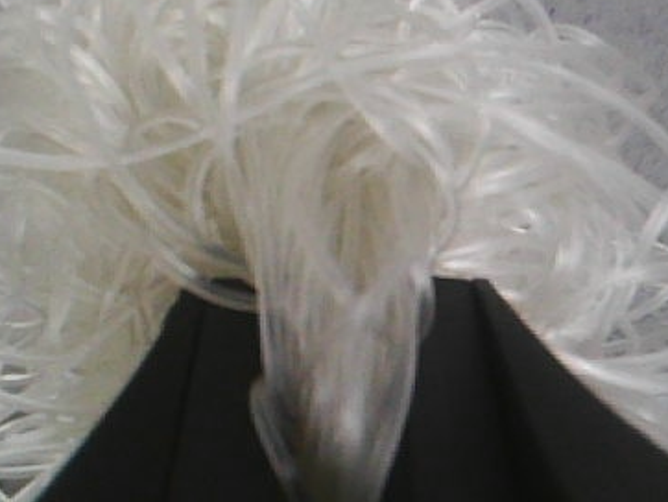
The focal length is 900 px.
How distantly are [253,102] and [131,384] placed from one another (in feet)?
0.202

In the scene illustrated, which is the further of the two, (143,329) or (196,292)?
(143,329)

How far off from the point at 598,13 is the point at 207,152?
0.789 feet

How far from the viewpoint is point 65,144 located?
0.163 m

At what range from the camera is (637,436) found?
8.2 centimetres

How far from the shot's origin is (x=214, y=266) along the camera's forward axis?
0.434ft

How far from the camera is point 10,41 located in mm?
182

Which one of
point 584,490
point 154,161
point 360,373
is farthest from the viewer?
point 154,161

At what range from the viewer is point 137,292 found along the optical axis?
0.154 m

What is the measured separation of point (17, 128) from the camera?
0.576 ft

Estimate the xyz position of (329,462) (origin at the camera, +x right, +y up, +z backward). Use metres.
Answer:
(0.000, -0.021, -0.095)

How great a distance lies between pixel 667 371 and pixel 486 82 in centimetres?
17.9

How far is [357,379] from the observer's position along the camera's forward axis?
0.098m

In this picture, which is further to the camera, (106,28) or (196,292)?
(106,28)

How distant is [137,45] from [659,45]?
0.243 meters

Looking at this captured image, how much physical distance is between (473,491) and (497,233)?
0.242 ft

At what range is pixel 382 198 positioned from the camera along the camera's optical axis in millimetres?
125

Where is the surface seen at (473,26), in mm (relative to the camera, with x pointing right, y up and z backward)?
(27, 43, -172)

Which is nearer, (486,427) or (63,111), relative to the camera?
(486,427)

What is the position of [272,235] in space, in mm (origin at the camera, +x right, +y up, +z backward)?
(-8, 2, -117)

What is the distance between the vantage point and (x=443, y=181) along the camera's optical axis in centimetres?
13.8

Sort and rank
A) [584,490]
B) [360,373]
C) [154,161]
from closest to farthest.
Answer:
[584,490]
[360,373]
[154,161]
